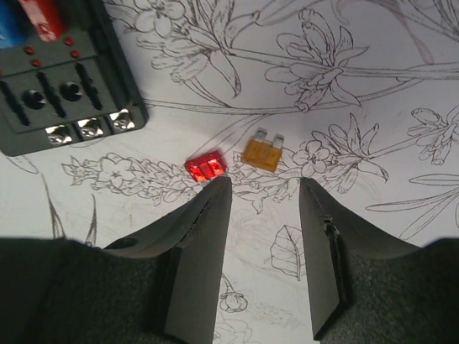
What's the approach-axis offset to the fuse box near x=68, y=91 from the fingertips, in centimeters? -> Roughly 1.7 cm
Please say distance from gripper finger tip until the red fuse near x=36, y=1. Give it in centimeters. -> Roughly 10.4 cm
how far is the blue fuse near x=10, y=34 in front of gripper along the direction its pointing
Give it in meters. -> Roughly 0.016 m
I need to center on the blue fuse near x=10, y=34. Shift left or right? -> Left
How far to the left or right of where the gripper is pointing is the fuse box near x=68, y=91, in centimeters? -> Left by 7.4 cm
